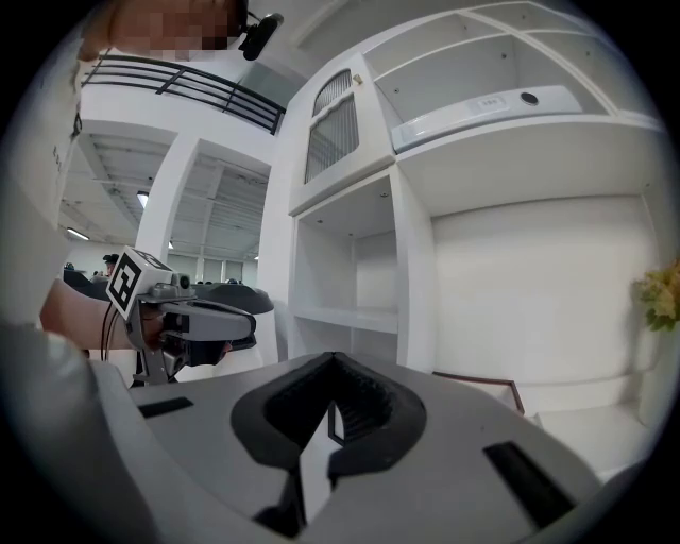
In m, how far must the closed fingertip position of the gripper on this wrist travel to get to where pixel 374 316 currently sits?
0.178

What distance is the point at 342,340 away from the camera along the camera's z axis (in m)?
0.485

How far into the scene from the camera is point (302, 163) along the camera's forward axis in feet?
1.314

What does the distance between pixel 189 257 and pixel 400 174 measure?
6.065 metres

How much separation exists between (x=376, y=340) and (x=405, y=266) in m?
0.378

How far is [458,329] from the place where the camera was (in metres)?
0.328

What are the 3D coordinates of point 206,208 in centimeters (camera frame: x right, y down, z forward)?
(-241.0, -119.3, 236.6)

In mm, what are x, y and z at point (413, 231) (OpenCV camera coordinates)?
(122, -67, 236)

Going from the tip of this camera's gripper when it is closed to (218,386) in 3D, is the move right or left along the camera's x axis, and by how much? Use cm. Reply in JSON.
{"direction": "left", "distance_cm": 4.3}

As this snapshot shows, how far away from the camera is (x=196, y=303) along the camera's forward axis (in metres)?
0.164

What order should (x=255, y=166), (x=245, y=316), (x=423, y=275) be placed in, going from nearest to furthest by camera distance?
(x=245, y=316), (x=423, y=275), (x=255, y=166)

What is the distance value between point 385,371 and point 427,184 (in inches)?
12.67

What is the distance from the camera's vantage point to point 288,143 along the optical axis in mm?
1167

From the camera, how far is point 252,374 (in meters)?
0.066

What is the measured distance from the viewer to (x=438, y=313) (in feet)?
1.179

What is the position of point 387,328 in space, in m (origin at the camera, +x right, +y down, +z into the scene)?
(0.070, 0.078, 0.212)

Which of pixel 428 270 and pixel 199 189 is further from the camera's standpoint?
pixel 199 189

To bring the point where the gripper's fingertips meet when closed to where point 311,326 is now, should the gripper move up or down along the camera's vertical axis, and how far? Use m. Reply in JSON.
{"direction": "down", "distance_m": 0.086}

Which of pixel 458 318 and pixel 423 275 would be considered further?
pixel 458 318

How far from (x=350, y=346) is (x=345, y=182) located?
0.482 metres

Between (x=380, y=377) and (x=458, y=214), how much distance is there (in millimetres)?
456

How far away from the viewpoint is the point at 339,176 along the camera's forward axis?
0.919 ft

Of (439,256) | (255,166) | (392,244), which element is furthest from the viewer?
(255,166)

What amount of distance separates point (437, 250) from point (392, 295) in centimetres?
18.3

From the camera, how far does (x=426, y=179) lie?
0.244m

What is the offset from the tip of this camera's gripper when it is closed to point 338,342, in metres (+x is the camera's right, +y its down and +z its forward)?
(0.011, 0.160, 0.363)
